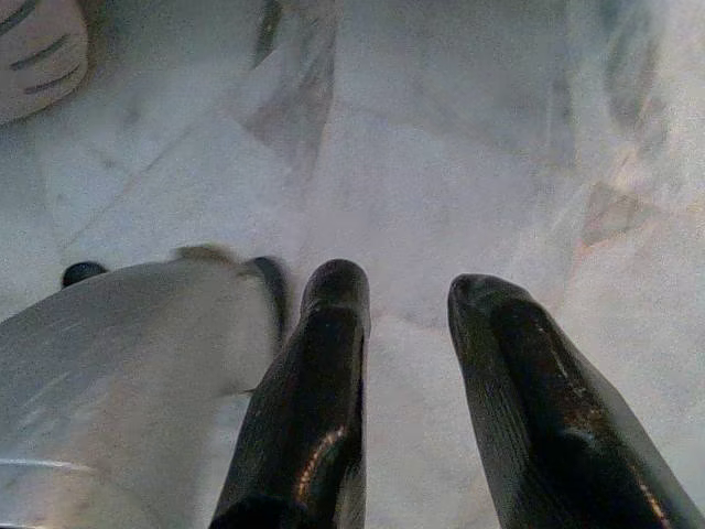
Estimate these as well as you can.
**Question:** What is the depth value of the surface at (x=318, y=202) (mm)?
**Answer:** roughly 611 millimetres

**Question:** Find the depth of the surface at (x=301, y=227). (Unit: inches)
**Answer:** roughly 24.1 inches

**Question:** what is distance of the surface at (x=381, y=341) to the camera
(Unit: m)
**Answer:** roughly 0.629 metres

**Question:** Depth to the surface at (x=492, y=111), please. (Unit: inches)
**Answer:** roughly 23.4 inches

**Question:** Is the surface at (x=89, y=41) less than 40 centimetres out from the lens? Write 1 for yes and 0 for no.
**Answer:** 0

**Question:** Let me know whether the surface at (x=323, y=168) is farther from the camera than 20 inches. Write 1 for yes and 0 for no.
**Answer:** 1

